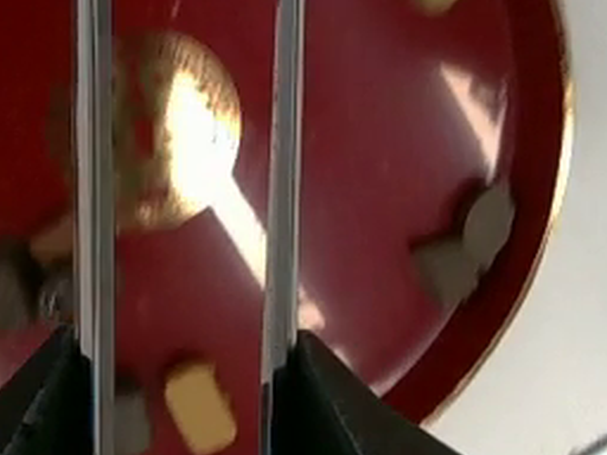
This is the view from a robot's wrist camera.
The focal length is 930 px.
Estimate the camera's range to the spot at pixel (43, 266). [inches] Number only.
12.7
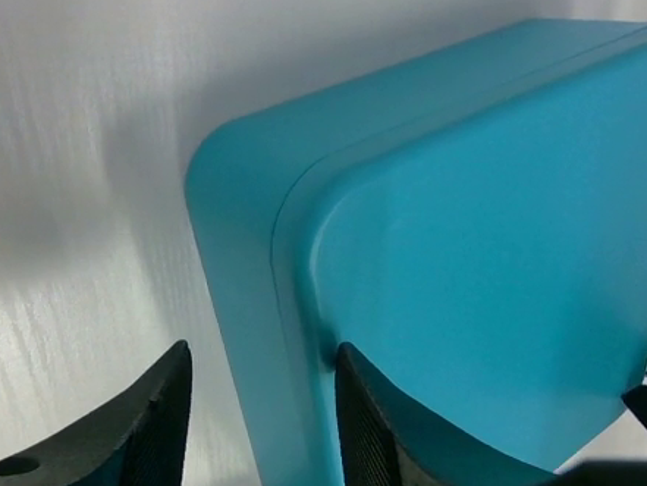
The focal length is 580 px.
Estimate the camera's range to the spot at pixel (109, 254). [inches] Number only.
6.6
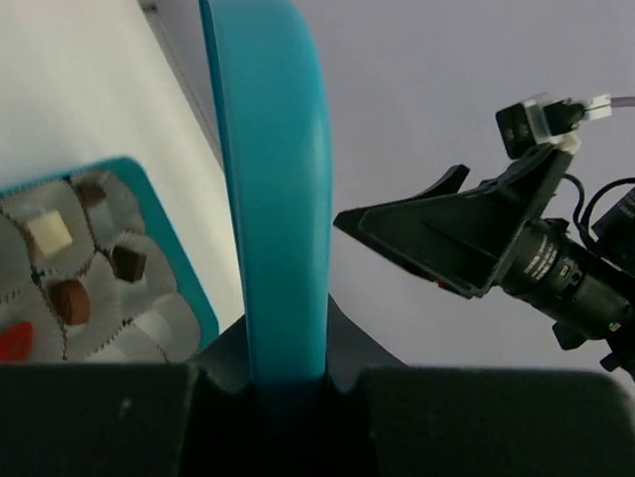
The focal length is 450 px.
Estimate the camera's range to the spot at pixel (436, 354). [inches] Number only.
30.7
